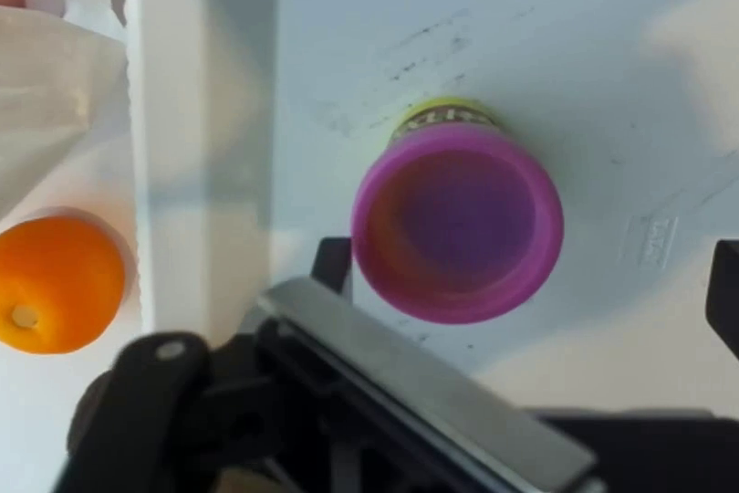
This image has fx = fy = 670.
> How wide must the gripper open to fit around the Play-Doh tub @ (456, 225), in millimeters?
Best guess: 51 millimeters.
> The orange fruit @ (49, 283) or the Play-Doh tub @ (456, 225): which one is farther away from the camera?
I'd go with the orange fruit.
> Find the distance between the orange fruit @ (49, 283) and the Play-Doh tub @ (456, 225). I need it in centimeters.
About 27.7 centimeters.
